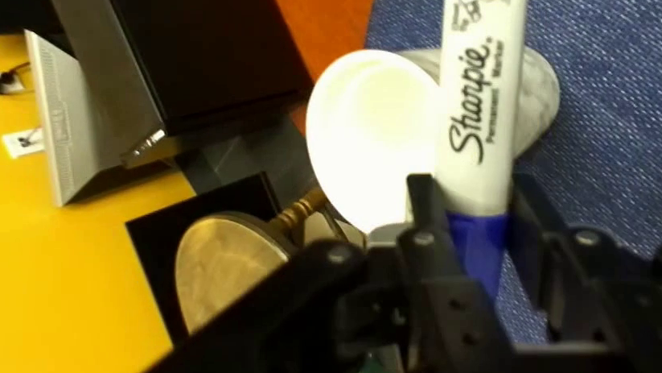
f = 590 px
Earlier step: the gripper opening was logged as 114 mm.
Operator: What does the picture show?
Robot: A gripper holds a white and blue Sharpie marker near a white cup lying on its side, with a brass-colored object and a blue fabric-like surface nearby.
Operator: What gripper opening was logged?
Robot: 114 mm
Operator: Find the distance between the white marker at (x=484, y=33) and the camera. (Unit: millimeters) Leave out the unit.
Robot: 141
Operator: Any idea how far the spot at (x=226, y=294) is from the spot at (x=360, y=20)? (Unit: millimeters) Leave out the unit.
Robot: 662
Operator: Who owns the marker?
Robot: Can't tell from the photo.
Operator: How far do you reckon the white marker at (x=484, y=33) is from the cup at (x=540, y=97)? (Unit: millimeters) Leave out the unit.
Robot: 210
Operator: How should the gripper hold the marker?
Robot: Firmly, without crushing it.
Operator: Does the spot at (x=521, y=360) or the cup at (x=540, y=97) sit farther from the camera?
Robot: cup at (x=540, y=97)
